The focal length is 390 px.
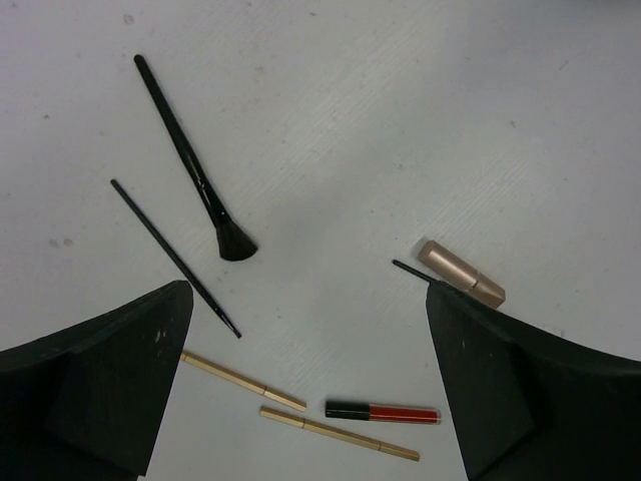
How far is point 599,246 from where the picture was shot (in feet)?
1.120

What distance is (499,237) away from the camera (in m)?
0.335

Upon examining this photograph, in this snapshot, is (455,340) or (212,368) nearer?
(455,340)

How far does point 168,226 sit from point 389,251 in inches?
7.18

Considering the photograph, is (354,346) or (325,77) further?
(354,346)

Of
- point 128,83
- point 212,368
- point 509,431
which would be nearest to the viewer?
point 509,431

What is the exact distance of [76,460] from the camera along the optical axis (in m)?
0.082

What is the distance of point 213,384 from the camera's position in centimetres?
33.7

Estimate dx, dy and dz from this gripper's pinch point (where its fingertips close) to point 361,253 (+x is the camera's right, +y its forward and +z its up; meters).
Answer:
(0.038, 0.180, 0.010)

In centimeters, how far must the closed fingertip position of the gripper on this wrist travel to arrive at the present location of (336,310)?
19.0

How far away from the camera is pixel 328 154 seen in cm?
31.7

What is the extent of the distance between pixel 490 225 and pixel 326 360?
18.2cm

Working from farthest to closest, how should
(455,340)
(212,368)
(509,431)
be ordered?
(212,368) → (455,340) → (509,431)

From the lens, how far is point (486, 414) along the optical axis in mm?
97

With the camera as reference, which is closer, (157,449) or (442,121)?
(442,121)

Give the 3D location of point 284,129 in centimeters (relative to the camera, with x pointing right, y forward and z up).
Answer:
(-3.0, 31.2, 9.2)

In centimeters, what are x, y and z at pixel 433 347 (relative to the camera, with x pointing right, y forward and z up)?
(9.7, 34.5, -9.0)

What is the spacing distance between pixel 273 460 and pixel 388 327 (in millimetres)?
159

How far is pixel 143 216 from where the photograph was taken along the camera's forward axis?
0.312m

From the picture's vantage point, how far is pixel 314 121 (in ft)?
1.026

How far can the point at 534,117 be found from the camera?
323 mm

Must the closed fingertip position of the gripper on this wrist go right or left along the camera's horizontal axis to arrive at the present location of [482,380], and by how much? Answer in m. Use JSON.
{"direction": "right", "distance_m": 0.046}

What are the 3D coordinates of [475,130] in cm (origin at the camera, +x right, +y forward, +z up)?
(12.6, 32.2, 9.5)

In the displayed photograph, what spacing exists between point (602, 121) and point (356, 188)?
0.217 m

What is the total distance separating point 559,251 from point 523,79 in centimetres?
14.9

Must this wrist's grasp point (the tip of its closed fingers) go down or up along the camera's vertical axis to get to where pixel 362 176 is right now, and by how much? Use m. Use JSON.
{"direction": "up", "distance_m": 0.073}

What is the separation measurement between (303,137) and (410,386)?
0.768ft
